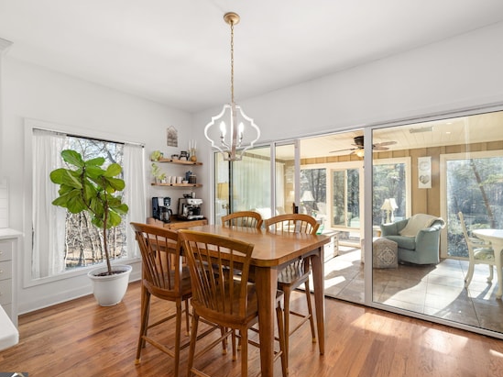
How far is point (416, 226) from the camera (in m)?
2.72
